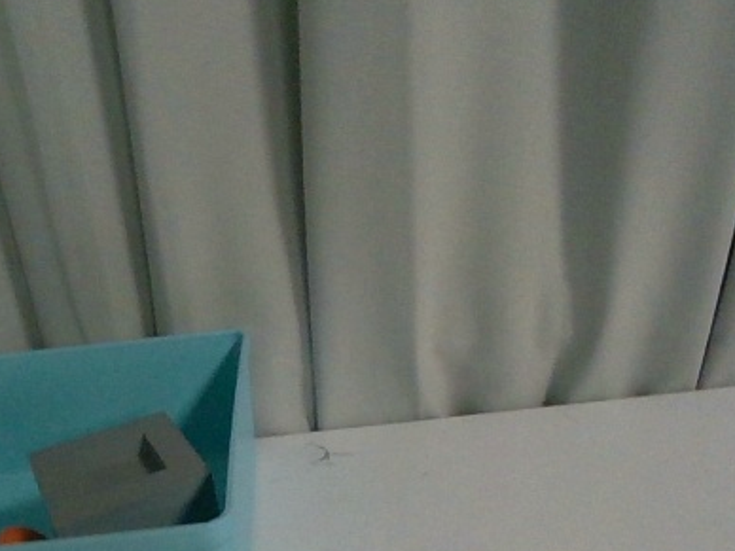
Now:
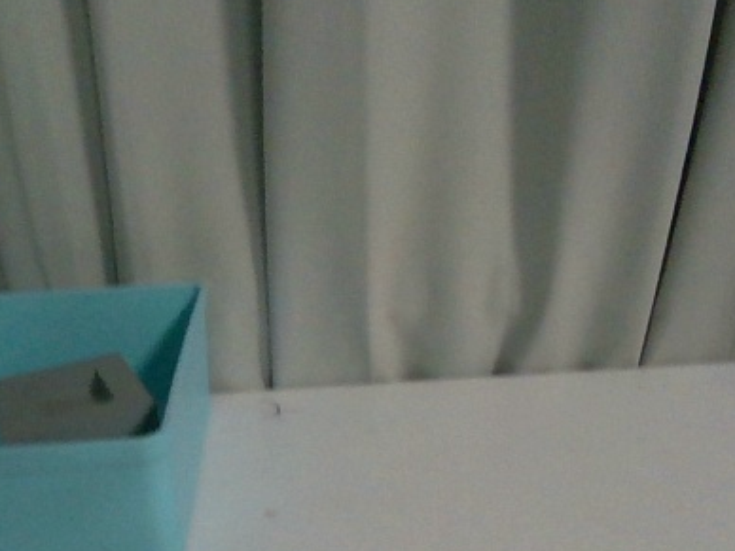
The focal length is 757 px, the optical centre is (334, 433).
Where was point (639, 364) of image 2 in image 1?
[697, 388]
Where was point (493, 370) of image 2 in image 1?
[546, 401]
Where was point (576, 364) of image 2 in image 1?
[633, 391]
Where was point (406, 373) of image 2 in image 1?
[455, 409]
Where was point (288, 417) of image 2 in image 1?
[337, 461]
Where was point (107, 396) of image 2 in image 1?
[158, 464]
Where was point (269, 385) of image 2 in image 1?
[315, 426]
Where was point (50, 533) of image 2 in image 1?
out of view
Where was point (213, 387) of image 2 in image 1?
[257, 433]
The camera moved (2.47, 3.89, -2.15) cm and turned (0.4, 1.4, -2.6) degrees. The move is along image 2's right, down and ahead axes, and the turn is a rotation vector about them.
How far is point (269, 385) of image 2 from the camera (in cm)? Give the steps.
Match in image 1: (315, 426)
Lens distortion: small
Corrected for the turn = (315, 426) rotated by (-0.4, -1.4, 2.6) degrees = (297, 430)
Parallax in y = 430 - 385 = 45 px
Pixels from centre = 430 - 433 = -3 px
Depth = (focal length * move down - pixels from centre * move ahead) / parallax = (757 * 3.89 - (-3) * (-2.15)) / 45 = (2944.73 - 6.45) / 45 = 2938.28 / 45 = 65.3 cm
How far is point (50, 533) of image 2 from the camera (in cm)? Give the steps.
Match in image 1: out of view, so can't triangulate
Estimated depth ~ 40.2 cm
